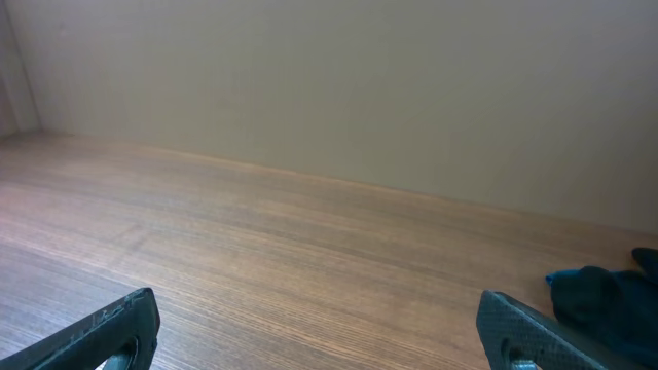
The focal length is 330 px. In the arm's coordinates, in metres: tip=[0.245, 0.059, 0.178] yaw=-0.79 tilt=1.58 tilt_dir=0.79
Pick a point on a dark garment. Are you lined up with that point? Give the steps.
Dark garment: pixel (604, 299)
Spot straight below the gripper: below the image
Offset right in the image ≈ 0.292 m
Offset up in the image ≈ 0.192 m
Image right, in the arm's axes = (cos(yaw), sin(yaw)) = (cos(-0.79), sin(-0.79)) = (0.704, -0.710)
Image up, in the arm's axes = (-sin(yaw), cos(yaw)) = (0.710, 0.704)
Move = offset right × image right + offset up × image up = 0.292 × (0.704, -0.710) + 0.192 × (0.710, 0.704) = (0.342, -0.072) m
Goal = tip + move = (0.245, 0.059) + (0.342, -0.072) = (0.587, -0.013) m
Distance to move = √(0.342² + (-0.072)²) = 0.349 m
Lined up (within 0.02 m)? 0.349 ≥ 0.02, so no
